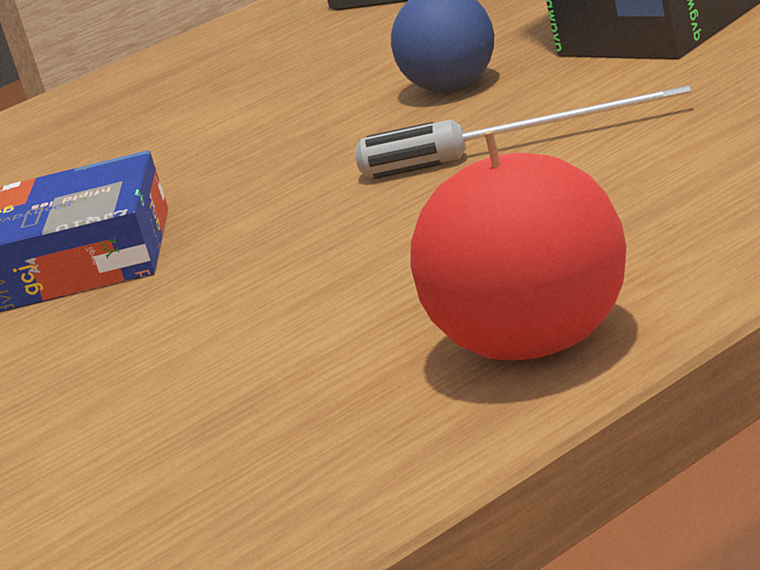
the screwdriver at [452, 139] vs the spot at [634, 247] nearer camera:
The spot at [634, 247].
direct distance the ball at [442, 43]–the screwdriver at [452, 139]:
0.073 m.
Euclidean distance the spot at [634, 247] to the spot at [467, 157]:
0.124 m.
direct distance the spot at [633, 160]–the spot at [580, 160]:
0.021 m.
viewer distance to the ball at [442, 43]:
0.715 m.
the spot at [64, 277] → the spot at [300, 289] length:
0.096 m.
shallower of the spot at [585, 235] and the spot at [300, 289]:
The spot at [585, 235].
